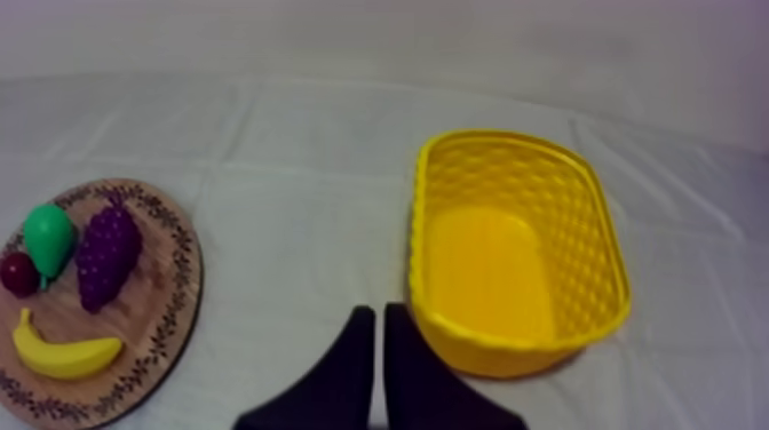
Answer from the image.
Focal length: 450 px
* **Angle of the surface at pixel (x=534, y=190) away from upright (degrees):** 12
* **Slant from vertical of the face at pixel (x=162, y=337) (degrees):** 83
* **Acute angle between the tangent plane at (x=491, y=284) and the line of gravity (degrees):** 90
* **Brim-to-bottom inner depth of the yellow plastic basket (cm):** 10.7
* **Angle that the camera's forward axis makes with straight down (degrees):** 37
